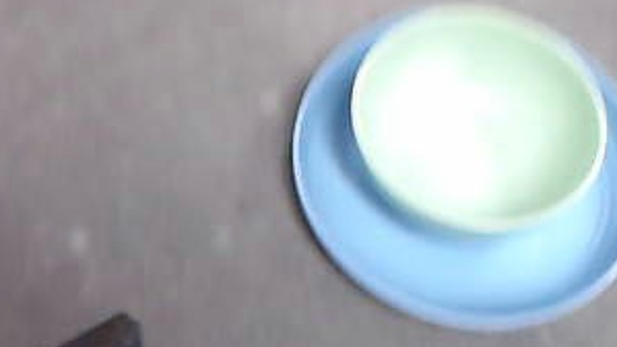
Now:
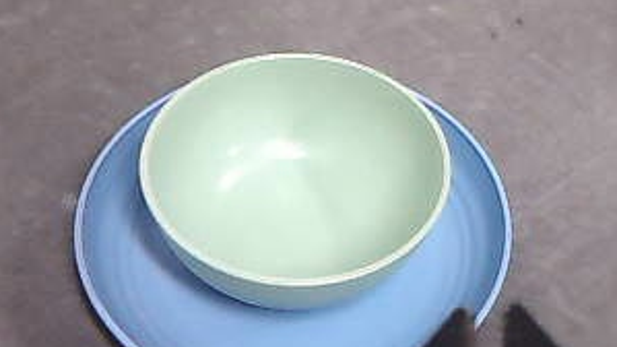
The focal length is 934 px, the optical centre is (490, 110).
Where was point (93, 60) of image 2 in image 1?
[94, 79]
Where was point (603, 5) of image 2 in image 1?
[604, 0]
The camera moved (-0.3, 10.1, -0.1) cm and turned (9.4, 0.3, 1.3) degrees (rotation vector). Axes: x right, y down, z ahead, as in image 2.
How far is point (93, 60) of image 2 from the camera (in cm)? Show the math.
Match in image 1: (94, 79)
Lens distortion: small
Corrected for the turn = (94, 79) rotated by (-9.4, -0.3, -1.3) degrees = (86, 242)
Disparity in y = 242 - 60 = 182 px
Pixels from centre = 242 - 110 = 132 px
Depth = (focal length × move down - pixels from centre × move ahead) / disparity = (934 × 10.1 - 132 × (-0.1)) / 182 = (9433.4 - (-13.2)) / 182 = 9446.6 / 182 = 51.9 cm
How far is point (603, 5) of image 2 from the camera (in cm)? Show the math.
Match in image 1: (604, 0)
Lens distortion: small
Corrected for the turn = (604, 0) rotated by (-9.4, -0.3, -1.3) degrees = (598, 151)
Disparity in y = 151 - 5 = 146 px
Pixels from centre = 151 - 110 = 41 px
Depth = (focal length × move down - pixels from centre × move ahead) / disparity = (934 × 10.1 - 41 × (-0.1)) / 146 = (9433.4 - (-4.1)) / 146 = 9437.5 / 146 = 64.6 cm
